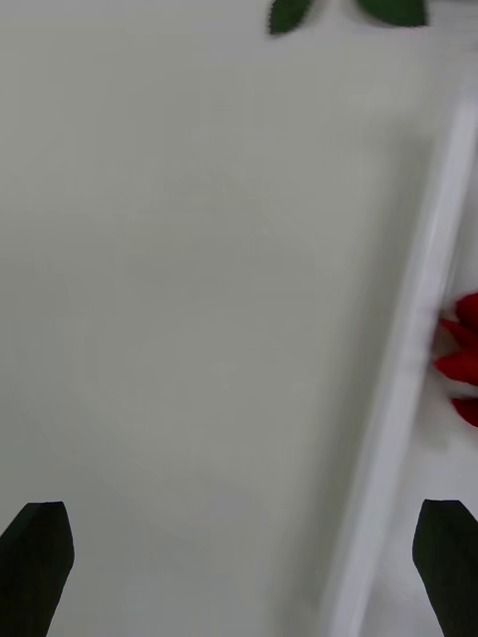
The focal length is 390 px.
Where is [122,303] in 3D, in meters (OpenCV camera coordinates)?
(-0.077, -0.012, 0.272)

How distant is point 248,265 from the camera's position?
250mm

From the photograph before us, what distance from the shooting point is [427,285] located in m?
0.22

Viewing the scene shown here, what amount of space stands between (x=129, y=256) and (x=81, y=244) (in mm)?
43

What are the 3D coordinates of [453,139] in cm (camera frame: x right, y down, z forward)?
(12.7, -10.4, 22.4)

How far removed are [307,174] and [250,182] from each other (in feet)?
0.12

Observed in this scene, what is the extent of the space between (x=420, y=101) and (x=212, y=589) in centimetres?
31.9

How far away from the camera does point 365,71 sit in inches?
9.63

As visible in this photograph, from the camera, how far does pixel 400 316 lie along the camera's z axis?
0.724 ft

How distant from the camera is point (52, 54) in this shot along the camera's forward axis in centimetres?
32.0

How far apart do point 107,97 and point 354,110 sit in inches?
7.32

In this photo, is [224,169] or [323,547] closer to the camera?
[323,547]

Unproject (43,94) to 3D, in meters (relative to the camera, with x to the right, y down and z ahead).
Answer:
(-0.156, -0.185, 0.317)

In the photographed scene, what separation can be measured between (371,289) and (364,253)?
22 millimetres

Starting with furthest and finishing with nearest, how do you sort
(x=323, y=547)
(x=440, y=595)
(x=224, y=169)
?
(x=224, y=169), (x=323, y=547), (x=440, y=595)

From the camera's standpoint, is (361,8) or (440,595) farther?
(361,8)

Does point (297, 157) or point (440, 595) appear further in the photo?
point (297, 157)

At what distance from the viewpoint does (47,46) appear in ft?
1.06

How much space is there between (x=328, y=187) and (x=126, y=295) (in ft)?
0.49

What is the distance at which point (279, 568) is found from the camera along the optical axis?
0.22 meters

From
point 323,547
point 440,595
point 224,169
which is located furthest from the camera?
point 224,169

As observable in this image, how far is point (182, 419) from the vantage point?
0.25 metres

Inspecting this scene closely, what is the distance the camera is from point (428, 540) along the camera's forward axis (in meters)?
0.09
